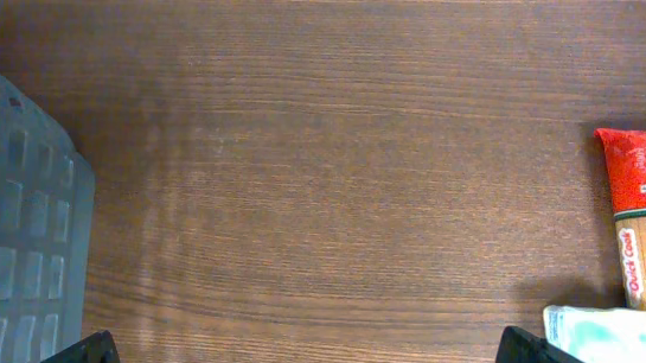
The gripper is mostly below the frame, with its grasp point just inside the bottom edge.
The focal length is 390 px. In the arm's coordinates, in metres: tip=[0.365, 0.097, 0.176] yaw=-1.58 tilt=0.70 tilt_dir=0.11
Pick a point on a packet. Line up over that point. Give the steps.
Packet: pixel (645, 153)
Going straight down, the gripper lands at: (334, 322)
Gap right in the image ≈ 0.213 m
Gap up in the image ≈ 0.113 m
Image right, in the arm's axes = (cos(yaw), sin(yaw)) = (cos(-1.58), sin(-1.58)) = (-0.009, -1.000)
Image up, in the arm's axes = (-sin(yaw), cos(yaw)) = (1.000, -0.009)
Move = gap right × image right + gap up × image up = 0.213 × (-0.009, -1.000) + 0.113 × (1.000, -0.009) = (0.111, -0.214) m
New position = tip + move = (0.365, 0.097) + (0.111, -0.214) = (0.476, -0.117) m
Distance to move = √(0.111² + (-0.214)²) = 0.241 m
Already lined up (within 0.02 m)? 0.241 ≥ 0.02, so no
